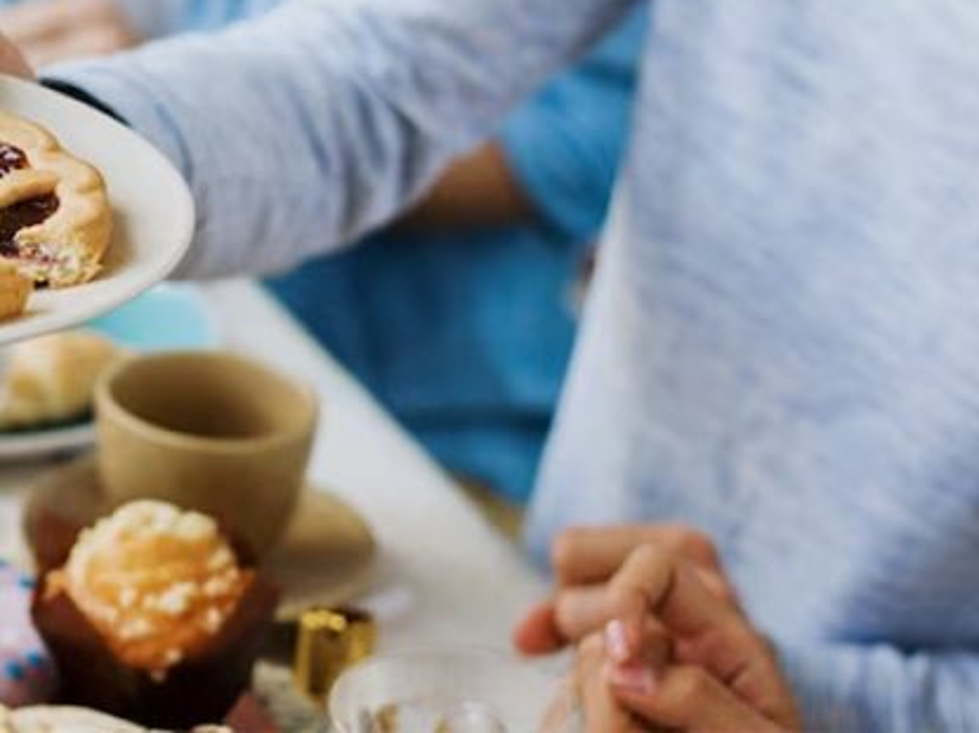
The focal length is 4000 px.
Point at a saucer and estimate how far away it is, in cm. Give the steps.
Location: (291, 566)
Opposite edges: (22, 503), (371, 562)
Apparent size = sqrt((371 - 22)^2 + (562 - 503)^2) = 354 px
Physical size ≈ 13.2 cm
Distance = focal length * physical size / apparent size = 4000 * 13.2 / 354 = 149.2 cm
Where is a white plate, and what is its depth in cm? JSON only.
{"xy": [53, 309], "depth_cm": 123.0}
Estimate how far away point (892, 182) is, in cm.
151.8
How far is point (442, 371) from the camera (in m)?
1.967
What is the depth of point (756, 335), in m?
1.570
